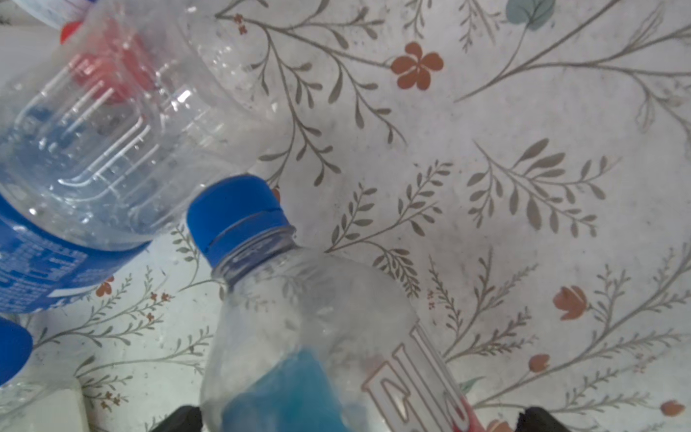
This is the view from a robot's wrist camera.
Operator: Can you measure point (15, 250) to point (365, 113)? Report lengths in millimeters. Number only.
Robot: 127
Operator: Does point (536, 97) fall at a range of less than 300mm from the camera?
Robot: yep
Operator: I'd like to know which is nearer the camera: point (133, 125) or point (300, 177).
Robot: point (133, 125)
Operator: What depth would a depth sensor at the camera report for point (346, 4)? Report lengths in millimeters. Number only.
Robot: 142
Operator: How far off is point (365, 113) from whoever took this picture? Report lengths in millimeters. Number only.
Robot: 139
